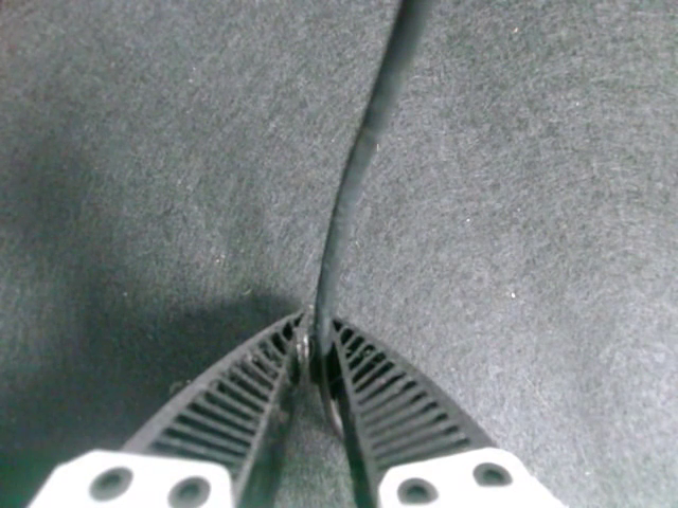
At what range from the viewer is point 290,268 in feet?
0.484

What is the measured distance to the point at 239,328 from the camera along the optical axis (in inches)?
5.74

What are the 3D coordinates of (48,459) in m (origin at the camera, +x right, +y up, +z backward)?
(-0.085, -0.064, -0.144)

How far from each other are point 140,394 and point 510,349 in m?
0.111

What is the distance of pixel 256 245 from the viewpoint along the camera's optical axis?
14.9 centimetres

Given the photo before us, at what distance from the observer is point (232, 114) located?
155mm

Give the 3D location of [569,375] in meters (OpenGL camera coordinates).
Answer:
(0.067, -0.037, -0.137)

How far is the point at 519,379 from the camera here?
0.459 ft

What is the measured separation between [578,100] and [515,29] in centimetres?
3.1

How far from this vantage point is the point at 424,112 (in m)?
0.153

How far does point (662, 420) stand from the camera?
137mm

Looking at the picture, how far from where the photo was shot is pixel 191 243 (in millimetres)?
150

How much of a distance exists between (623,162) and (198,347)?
14.2 centimetres

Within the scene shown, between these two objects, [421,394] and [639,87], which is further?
[639,87]

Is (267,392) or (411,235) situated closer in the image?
(267,392)

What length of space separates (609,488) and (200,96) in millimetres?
169

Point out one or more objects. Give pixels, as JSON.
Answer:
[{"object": "black cable", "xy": [367, 159]}]
